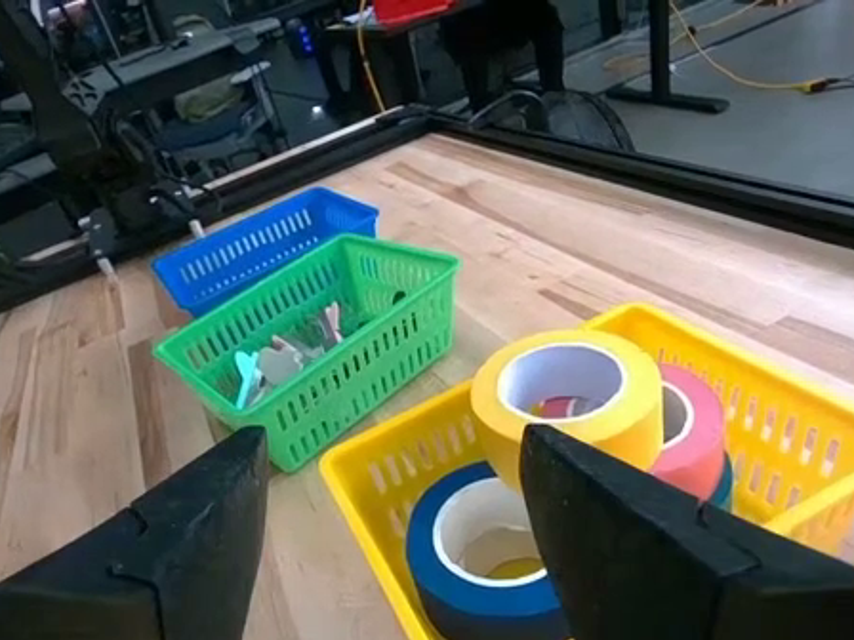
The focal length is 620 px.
How far should I advance the hand so its fingertips are level with the yellow roll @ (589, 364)? Answer in a sentence.
The forward distance from the fingertips along the gripper's pointing direction to the yellow roll is 4.1in.
sideways move needed to align with the yellow bin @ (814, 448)? Answer in a sentence.
The left/right displacement of the yellow bin relative to the tool tip is 5.6in to the right.
How far left/right must the TCP travel to sit in line with the yellow roll? Answer in a sentence.
To be in line with the yellow roll, the fingertips should slide 3.0in to the right.
Estimate the left/right move needed to align the gripper with the tape @ (496, 616). Answer in a sentence.
The side-to-side move that centers the gripper on the tape @ (496, 616) is 1.2in to the right.
